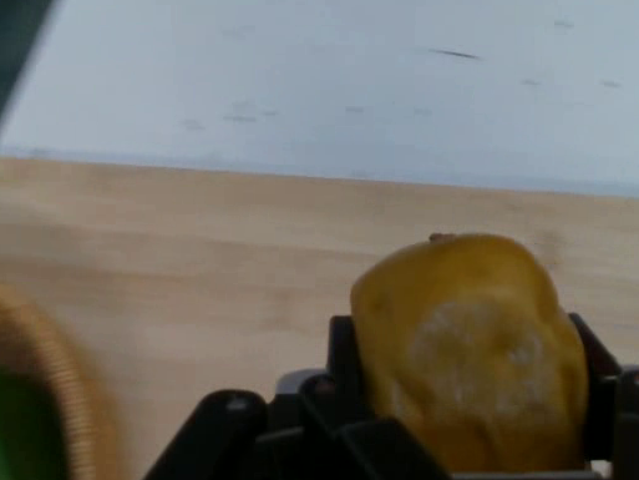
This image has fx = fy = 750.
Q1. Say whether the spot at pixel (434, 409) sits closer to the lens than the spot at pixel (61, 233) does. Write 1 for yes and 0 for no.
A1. 1

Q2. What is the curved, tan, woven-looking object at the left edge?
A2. Probably part of a wicker basket or bowl

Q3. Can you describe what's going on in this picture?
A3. A black gripper is holding a rounded, lumpy, yellow-orange object over a light wooden surface. At the left edge is part of a tan, woven-looking container with something dark green in it. A whitish surface with a few dark marks fills the upper part of the view.

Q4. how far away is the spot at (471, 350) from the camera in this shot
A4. 14.2 centimeters

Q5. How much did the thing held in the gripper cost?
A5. Can't tell from the photo

